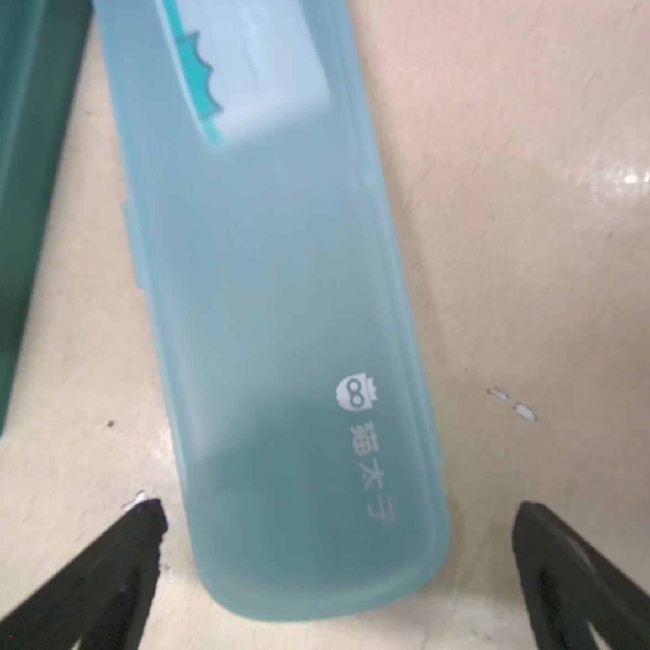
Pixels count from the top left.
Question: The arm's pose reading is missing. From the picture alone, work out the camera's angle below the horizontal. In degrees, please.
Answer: 83

